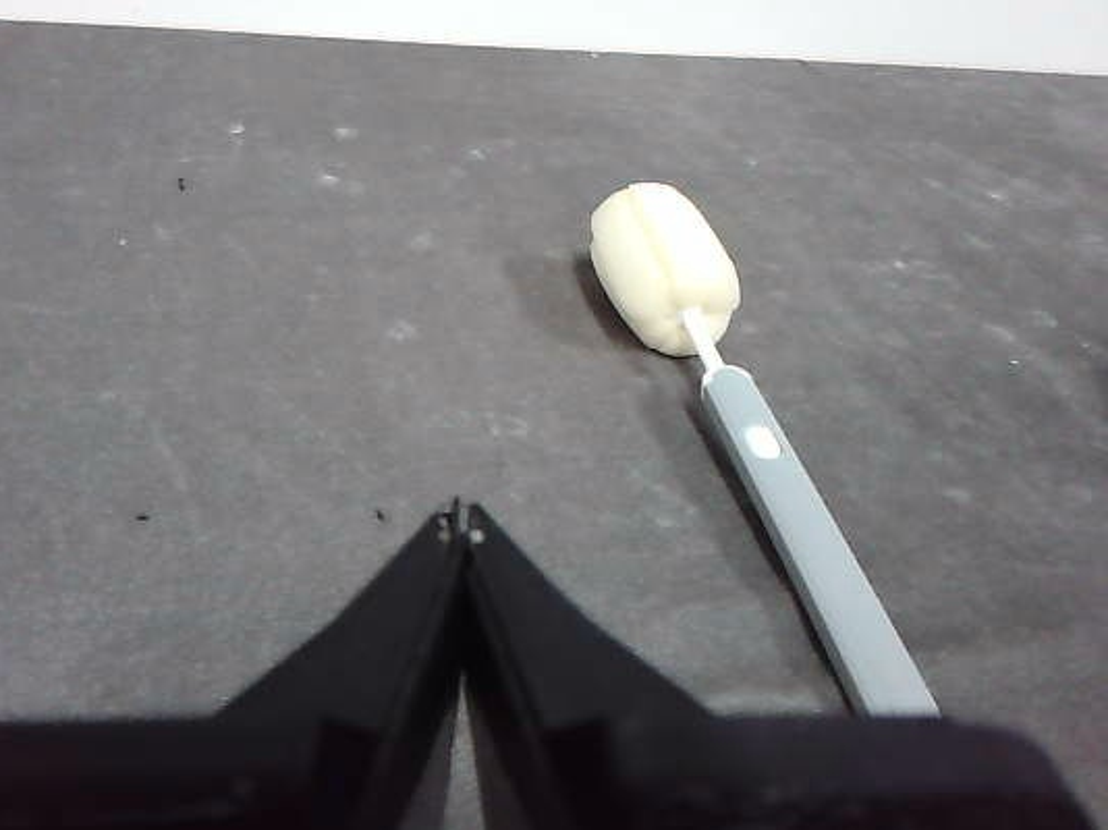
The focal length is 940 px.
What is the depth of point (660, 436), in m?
0.353
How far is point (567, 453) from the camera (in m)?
0.338
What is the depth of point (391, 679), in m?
0.085
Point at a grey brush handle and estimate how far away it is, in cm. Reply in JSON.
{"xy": [874, 667], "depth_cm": 25.5}
